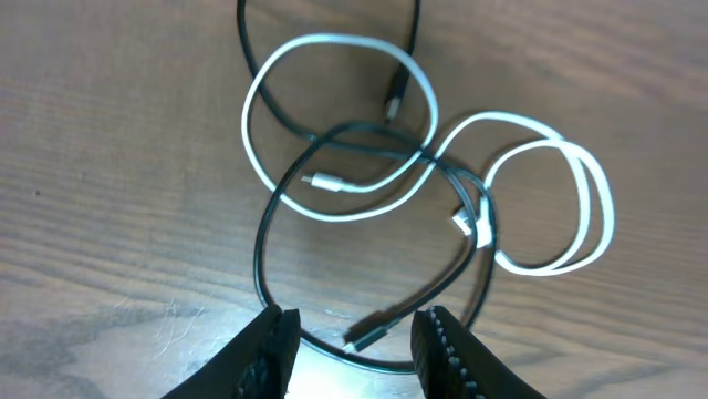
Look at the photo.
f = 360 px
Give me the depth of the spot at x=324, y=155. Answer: roughly 0.224 m
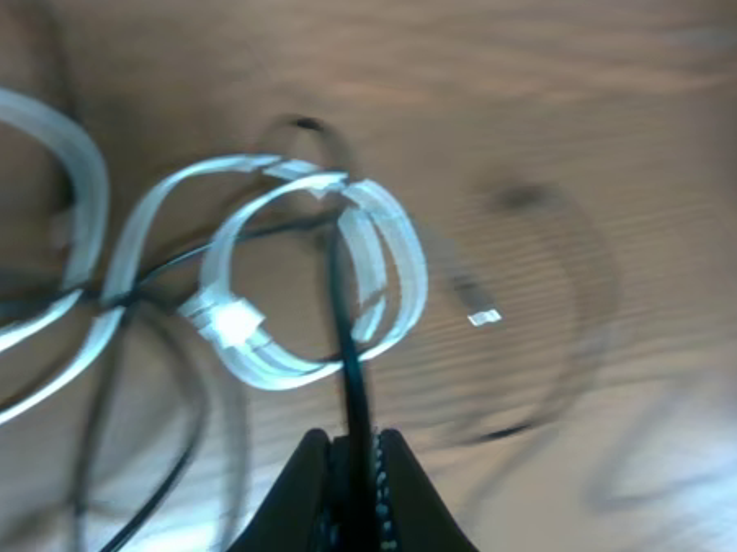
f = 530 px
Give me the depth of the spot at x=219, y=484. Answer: roughly 0.213 m
